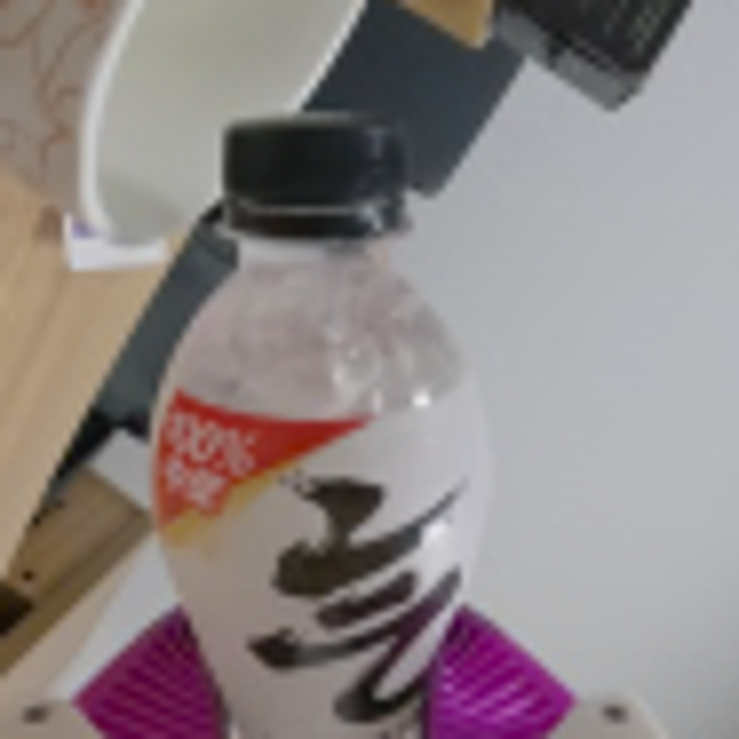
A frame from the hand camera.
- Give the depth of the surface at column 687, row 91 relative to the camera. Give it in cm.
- 138.0 centimeters
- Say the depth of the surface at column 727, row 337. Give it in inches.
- 58.4 inches
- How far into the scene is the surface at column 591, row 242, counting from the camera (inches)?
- 58.0 inches
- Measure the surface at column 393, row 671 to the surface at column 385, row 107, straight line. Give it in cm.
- 119.4 centimeters
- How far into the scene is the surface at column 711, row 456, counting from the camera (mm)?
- 1545 millimeters
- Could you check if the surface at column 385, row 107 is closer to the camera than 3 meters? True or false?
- True
